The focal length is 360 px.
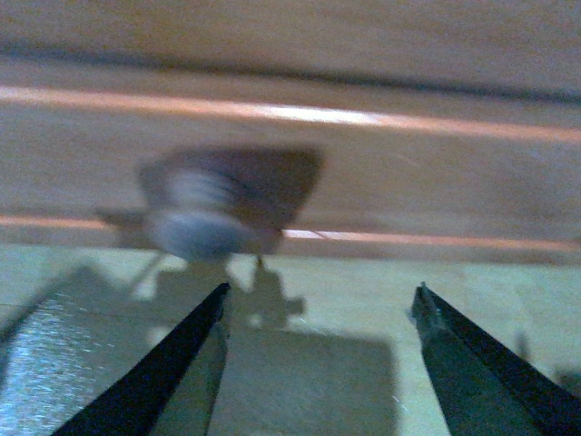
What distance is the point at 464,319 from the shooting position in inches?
3.39

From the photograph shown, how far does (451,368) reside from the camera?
0.083 meters

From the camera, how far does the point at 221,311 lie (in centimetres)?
8.9

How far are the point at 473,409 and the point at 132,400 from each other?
0.223ft

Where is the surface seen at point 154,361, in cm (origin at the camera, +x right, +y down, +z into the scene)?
(-2.7, 2.7, 7.1)

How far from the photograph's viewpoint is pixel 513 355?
0.075 m

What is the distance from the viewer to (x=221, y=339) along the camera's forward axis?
8.8 cm

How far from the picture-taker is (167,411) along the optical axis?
6.2 cm

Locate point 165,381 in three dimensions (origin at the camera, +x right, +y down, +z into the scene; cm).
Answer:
(-2.3, 2.9, 6.6)

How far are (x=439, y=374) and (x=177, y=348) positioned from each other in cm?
6.3

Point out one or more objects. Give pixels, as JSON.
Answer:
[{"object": "round knob", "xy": [214, 218]}]

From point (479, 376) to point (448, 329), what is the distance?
0.48 inches

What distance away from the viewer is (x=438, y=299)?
3.72 inches

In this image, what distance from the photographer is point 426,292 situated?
0.316 feet

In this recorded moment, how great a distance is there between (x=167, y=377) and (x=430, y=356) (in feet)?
0.210
